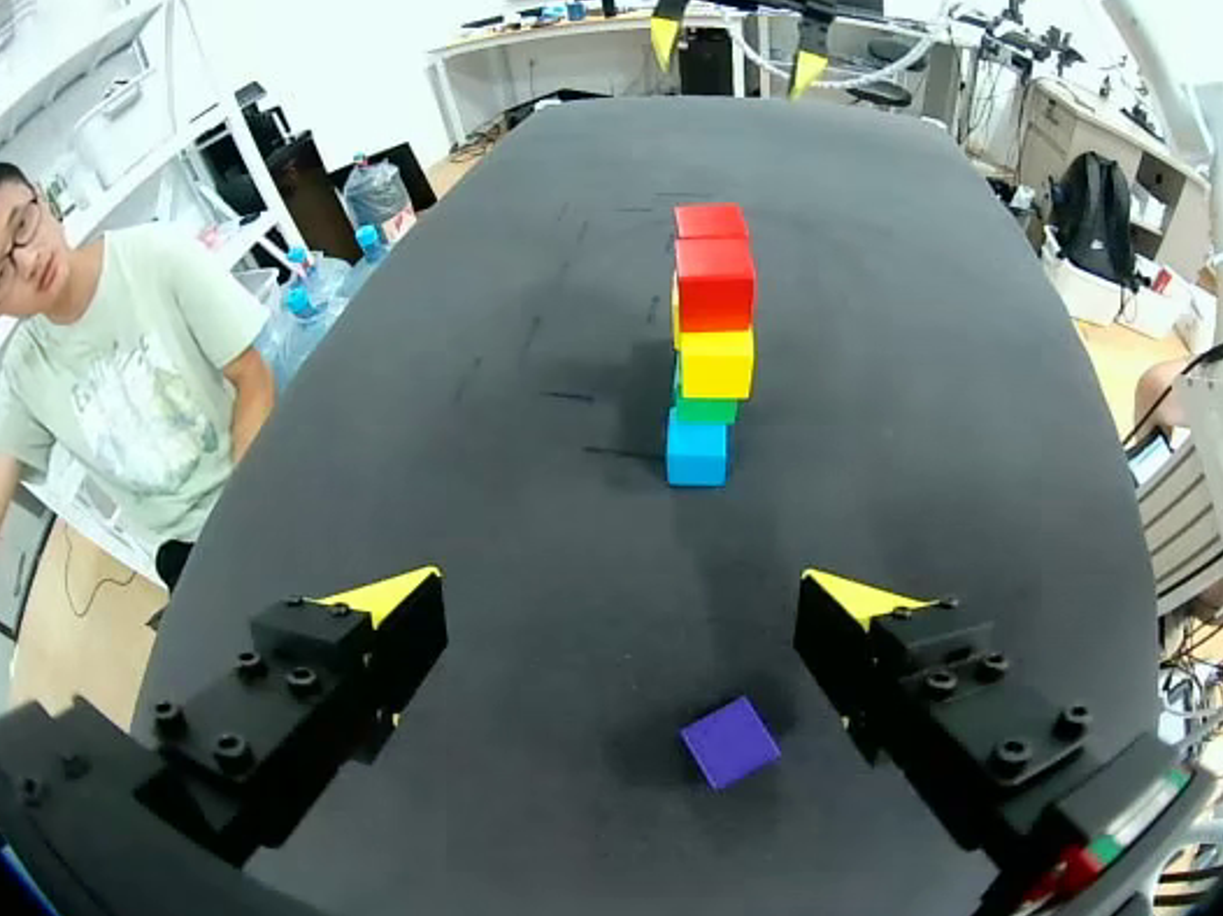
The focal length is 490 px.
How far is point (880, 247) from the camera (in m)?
0.377
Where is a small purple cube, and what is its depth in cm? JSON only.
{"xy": [731, 742], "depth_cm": 15.4}
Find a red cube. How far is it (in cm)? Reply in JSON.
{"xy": [717, 270], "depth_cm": 18.9}
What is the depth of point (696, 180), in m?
0.483
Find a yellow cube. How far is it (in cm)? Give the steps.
Pixel: (717, 359)
Endpoints: (682, 365), (752, 365)
Size in the image = 752 - 682 = 70 px
Actual size: about 3.0 cm
Distance = focal length * actual size / size in the image = 490 * 3.0 / 70 = 21.0 cm
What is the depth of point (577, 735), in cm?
18.4
